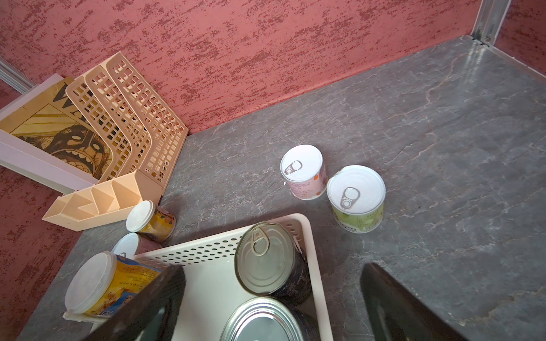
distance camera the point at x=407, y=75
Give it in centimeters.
Somewhere near 44.1 cm.
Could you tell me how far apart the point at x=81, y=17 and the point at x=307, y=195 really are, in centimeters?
Best guess: 66.6 cm.
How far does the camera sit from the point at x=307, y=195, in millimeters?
Its depth is about 346 mm.
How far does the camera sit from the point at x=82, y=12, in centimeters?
It's about 45.8 cm away.
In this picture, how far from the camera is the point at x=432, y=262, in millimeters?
Maybe 241 mm.
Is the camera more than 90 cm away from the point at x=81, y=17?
No.
